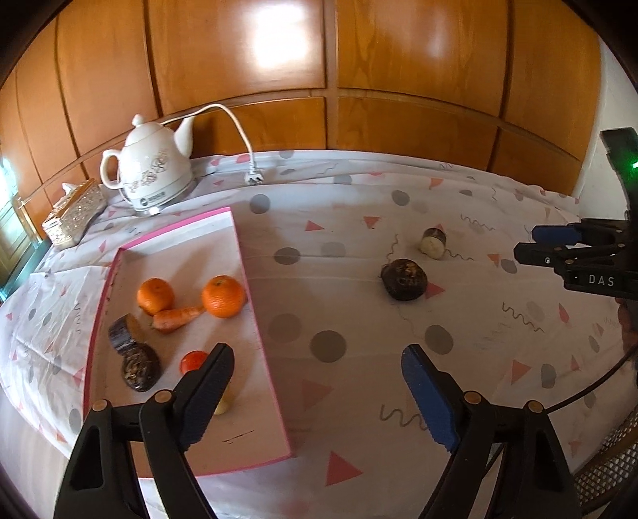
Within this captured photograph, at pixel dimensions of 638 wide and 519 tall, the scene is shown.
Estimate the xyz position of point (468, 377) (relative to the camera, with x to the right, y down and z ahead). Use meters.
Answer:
(0.134, 0.088, 0.174)

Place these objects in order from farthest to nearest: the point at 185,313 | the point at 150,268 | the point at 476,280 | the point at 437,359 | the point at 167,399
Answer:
1. the point at 150,268
2. the point at 476,280
3. the point at 185,313
4. the point at 437,359
5. the point at 167,399

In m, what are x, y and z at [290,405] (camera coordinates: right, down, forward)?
(-0.021, 0.097, 0.169)

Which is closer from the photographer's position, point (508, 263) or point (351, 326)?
point (351, 326)

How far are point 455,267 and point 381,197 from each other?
0.165 m

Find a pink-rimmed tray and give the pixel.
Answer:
[226, 346]

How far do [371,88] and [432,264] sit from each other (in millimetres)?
357

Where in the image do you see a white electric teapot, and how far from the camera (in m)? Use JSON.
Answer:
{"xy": [153, 175], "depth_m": 0.339}

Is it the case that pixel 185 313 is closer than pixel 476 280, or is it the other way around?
pixel 185 313

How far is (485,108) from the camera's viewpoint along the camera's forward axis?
337 mm

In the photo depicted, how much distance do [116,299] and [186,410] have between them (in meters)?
0.275

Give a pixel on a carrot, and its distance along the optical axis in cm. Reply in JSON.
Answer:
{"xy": [176, 318], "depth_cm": 20.4}

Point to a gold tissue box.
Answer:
[74,214]

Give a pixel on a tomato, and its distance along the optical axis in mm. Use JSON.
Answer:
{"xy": [193, 361], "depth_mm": 167}

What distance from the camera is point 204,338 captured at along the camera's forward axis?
0.207m

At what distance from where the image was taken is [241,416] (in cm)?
15.9

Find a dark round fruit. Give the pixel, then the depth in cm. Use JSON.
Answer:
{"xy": [403, 278], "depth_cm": 23.0}

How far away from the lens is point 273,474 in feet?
0.430

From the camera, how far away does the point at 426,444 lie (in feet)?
0.459

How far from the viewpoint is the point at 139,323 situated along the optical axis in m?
0.216

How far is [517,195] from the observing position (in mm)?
353

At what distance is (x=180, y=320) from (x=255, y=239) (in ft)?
0.467

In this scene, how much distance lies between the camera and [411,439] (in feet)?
0.473
